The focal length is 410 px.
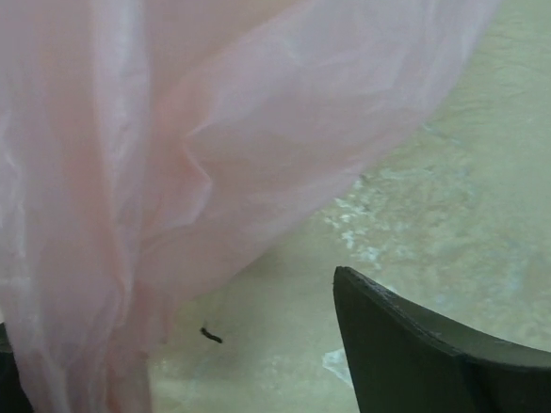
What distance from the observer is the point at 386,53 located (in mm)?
222

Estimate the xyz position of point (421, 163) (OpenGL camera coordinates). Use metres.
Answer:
(0.077, 0.023, -0.226)

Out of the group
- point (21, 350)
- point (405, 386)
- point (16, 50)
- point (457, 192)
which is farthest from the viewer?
point (457, 192)

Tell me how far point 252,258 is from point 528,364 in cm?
15.4

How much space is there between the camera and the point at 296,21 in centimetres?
21.2

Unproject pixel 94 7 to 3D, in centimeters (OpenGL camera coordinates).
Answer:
(-9.0, 9.9, -19.5)

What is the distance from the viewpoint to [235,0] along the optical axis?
207 mm

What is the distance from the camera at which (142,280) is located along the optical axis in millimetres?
200

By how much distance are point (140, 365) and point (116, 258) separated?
56mm

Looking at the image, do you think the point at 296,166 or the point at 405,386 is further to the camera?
the point at 296,166

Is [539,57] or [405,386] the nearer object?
[405,386]

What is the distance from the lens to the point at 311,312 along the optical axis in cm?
21.7

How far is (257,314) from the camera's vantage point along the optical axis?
0.694 ft

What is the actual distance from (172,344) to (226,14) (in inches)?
6.73

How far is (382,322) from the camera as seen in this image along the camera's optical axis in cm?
10.6

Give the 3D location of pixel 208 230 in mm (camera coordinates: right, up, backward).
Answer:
(-34, -12, -206)

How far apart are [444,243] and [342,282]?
0.347 ft

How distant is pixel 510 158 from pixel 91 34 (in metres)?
0.231

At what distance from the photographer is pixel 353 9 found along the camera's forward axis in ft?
0.712

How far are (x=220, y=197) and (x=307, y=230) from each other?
48 mm

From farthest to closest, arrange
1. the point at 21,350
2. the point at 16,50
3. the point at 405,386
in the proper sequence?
the point at 16,50
the point at 405,386
the point at 21,350

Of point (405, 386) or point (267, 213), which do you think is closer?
point (405, 386)

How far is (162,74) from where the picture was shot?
204mm
